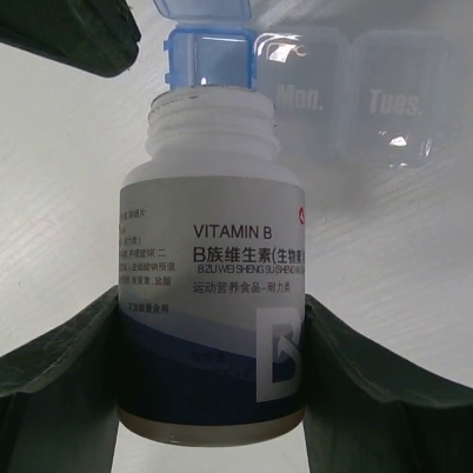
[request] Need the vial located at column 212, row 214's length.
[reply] around 8.3 centimeters
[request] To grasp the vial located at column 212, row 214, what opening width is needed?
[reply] around 4.6 centimeters
